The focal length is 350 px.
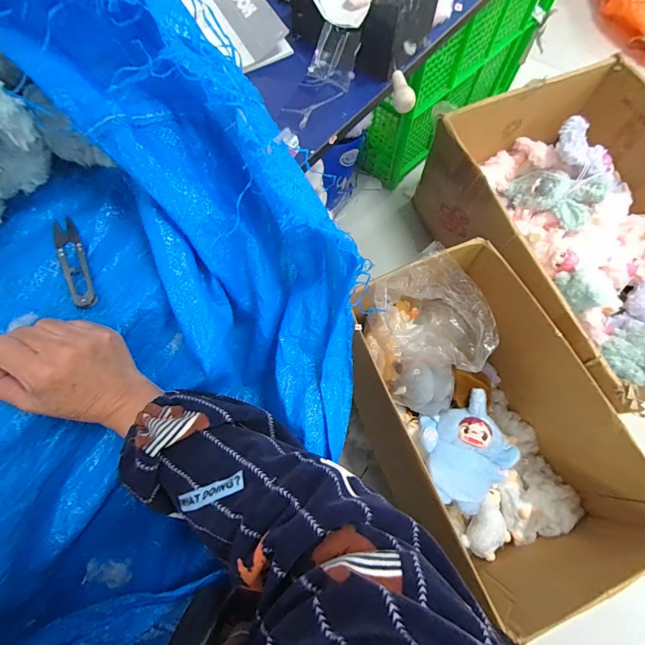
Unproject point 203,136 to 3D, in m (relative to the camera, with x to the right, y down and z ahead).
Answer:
(-0.111, -0.173, 0.327)

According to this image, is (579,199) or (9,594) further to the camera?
(579,199)

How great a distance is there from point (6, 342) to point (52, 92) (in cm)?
19.9

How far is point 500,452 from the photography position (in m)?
0.691

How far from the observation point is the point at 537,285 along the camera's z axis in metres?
0.634

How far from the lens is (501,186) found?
918mm

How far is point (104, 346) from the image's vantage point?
0.962 feet

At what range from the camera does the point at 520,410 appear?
0.754 metres

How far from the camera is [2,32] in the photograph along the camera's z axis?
0.274 metres

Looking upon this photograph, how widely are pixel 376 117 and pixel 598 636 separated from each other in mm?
1173

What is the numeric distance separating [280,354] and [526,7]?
3.383 ft

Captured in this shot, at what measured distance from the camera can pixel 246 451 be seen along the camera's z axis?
11.36 inches

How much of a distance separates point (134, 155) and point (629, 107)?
1066mm

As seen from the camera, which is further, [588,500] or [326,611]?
[588,500]

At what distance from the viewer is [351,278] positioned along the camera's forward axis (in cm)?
35.0

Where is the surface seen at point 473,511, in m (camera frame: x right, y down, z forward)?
(0.276, 0.345, 0.643)

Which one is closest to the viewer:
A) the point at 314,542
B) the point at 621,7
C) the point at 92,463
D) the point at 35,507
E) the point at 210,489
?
the point at 314,542

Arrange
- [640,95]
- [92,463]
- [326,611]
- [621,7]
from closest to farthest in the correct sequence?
[326,611] → [92,463] → [640,95] → [621,7]

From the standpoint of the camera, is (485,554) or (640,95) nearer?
(485,554)

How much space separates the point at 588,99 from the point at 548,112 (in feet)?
0.379

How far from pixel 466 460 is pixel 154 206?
2.170 feet

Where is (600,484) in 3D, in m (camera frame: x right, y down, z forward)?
(0.492, 0.287, 0.623)

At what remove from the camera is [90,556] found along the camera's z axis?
0.402 metres
